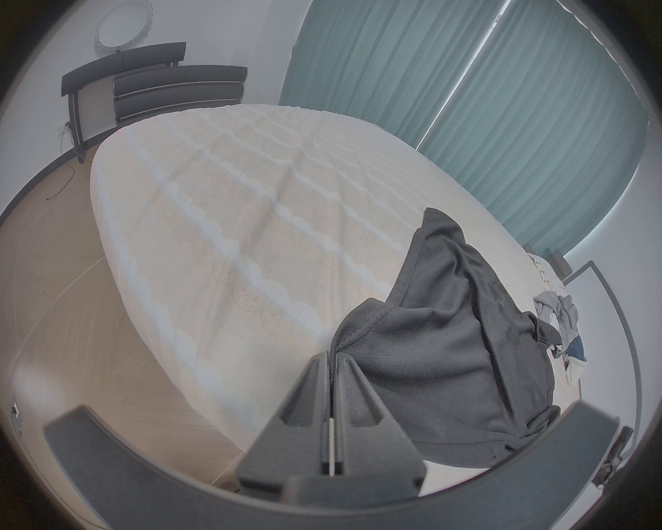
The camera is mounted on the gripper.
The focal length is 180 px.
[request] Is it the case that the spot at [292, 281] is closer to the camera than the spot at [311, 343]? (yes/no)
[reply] no
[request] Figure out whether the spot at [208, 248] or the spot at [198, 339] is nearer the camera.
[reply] the spot at [198, 339]
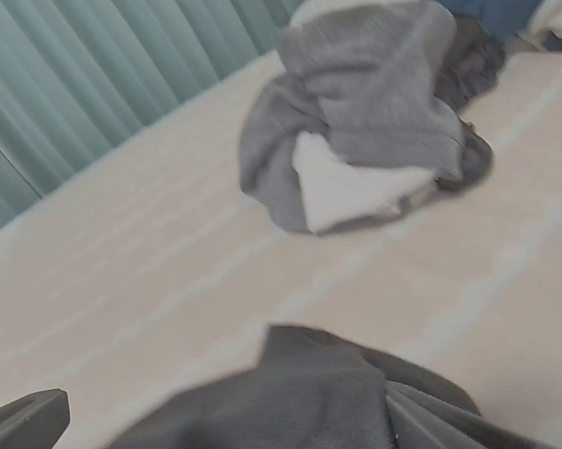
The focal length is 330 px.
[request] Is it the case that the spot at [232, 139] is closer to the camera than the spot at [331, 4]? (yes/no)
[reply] yes
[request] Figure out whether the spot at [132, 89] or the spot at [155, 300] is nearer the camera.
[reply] the spot at [155, 300]
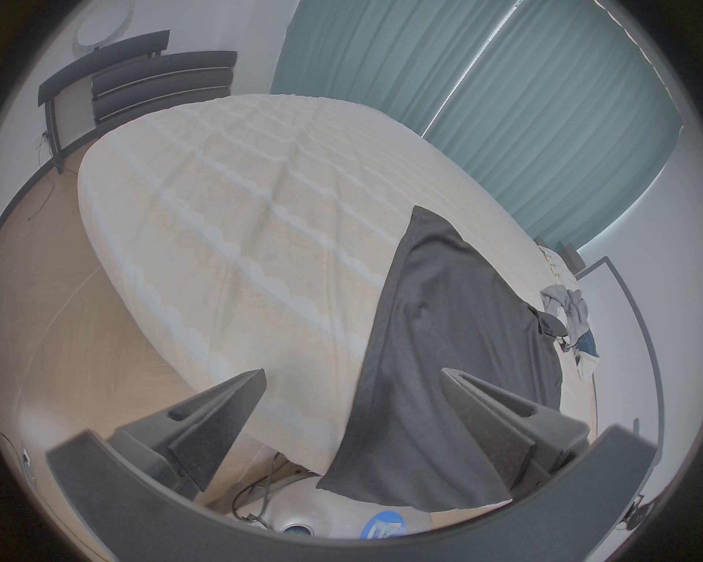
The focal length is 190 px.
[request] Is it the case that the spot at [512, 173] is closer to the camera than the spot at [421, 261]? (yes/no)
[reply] no
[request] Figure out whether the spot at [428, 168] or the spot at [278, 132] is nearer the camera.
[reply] the spot at [278, 132]
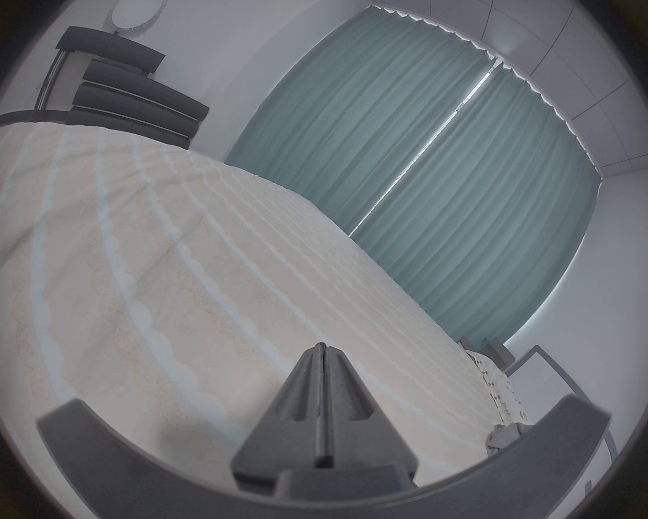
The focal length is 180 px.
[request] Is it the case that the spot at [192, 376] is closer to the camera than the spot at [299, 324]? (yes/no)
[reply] yes
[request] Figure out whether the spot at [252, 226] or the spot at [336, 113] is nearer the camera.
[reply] the spot at [252, 226]
